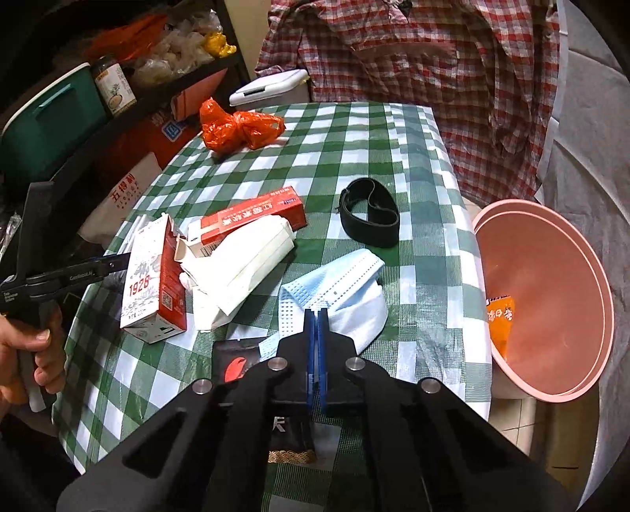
Are the camera and pixel (432, 213) separated by more than 50 cm?
A: No
B: Yes

A: No

does pixel (243, 346) sit closer to the lens than pixel (206, 385) does
A: No
B: Yes

A: No

Give the depth of pixel (217, 362) relative to the camera.
A: 7 cm
B: 15 cm
C: 3 cm
D: 1 cm

B: 15 cm

What's the z-distance of pixel (360, 409) from the camera?
A: 13 cm
B: 6 cm

B: 6 cm

Pick the nearer of pixel (272, 302) and pixel (397, 111).
A: pixel (397, 111)
B: pixel (272, 302)

B: pixel (272, 302)

If you measured straight from pixel (206, 385) to pixel (432, 213) with a ruler, what would you get?
A: 20 cm
B: 11 cm
C: 6 cm
D: 3 cm

A: 20 cm

what's the real distance pixel (397, 111) to pixel (360, 409)
A: 21 cm
B: 42 cm
C: 85 cm

B: 42 cm

